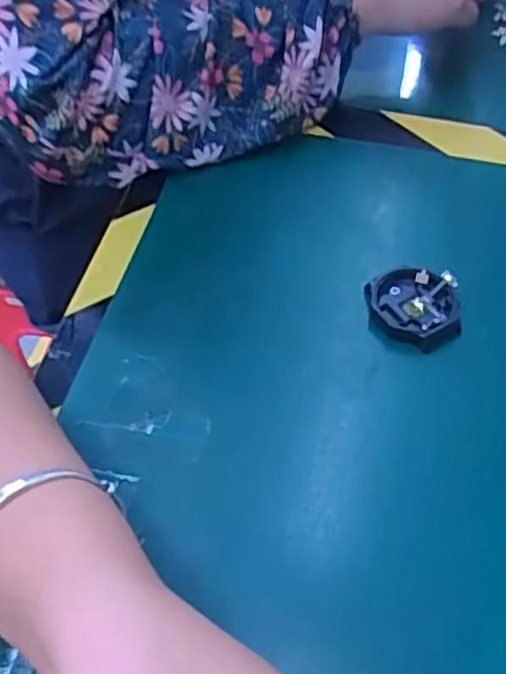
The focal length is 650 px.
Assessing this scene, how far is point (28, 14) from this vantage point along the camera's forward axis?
40.6 centimetres

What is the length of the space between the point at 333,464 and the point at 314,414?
29 mm

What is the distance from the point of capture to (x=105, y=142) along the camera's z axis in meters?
0.45

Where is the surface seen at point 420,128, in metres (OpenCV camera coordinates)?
(0.124, -0.147, 0.490)

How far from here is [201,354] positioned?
0.37 metres

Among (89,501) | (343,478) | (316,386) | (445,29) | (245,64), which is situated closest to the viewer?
(89,501)

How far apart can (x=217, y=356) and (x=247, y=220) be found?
11.7cm

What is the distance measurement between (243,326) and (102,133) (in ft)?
0.50

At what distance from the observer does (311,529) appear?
0.29 meters

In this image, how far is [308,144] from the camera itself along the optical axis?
481mm

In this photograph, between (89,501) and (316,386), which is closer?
(89,501)

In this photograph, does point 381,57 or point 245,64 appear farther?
point 381,57

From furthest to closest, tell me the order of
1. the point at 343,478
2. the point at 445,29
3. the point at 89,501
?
1. the point at 445,29
2. the point at 343,478
3. the point at 89,501

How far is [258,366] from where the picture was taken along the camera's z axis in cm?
36.0

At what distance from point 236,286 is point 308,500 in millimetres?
154

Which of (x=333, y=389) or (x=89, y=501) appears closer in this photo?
(x=89, y=501)

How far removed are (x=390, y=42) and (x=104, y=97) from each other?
22.7cm

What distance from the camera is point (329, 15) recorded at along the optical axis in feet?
1.51

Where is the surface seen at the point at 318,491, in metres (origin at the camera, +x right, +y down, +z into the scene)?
(0.032, 0.075, 0.307)

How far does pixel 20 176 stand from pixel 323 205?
1.105ft

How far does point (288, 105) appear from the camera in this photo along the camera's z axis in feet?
1.53

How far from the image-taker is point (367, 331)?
1.207 feet

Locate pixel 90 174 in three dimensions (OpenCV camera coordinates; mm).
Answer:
(-99, -99, 463)
